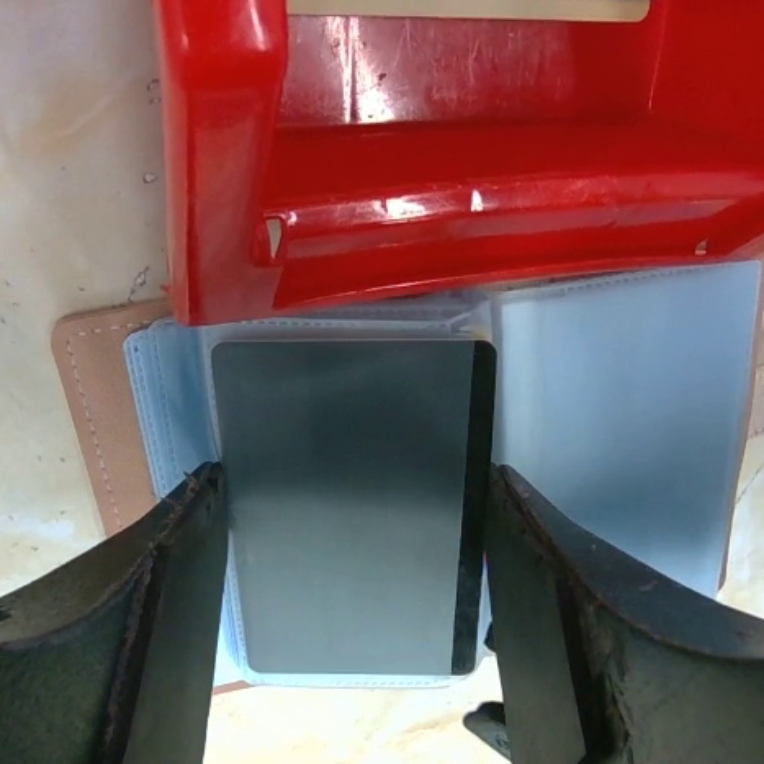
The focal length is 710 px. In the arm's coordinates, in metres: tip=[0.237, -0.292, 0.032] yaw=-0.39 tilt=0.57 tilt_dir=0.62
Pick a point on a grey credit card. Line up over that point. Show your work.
Grey credit card: pixel (354, 417)
Spot straight below the gripper: (358, 484)
Error right in the picture ≈ -0.002 m
Error up in the picture ≈ 0.019 m
Picture right, in the arm's axes = (cos(yaw), sin(yaw)) = (cos(-0.39), sin(-0.39)) = (0.925, -0.380)
Picture up, in the arm's axes = (-sin(yaw), cos(yaw)) = (0.380, 0.925)
Move = error right * picture right + error up * picture up = -0.002 * (0.925, -0.380) + 0.019 * (0.380, 0.925) = (0.005, 0.018) m
Goal = tip + move = (0.237, -0.292) + (0.005, 0.018) = (0.242, -0.274) m
Distance to move = sqrt(0.005^2 + 0.018^2) = 0.019 m
Lined up to begin with (within 0.02 m)? 0.019 < 0.02, so yes
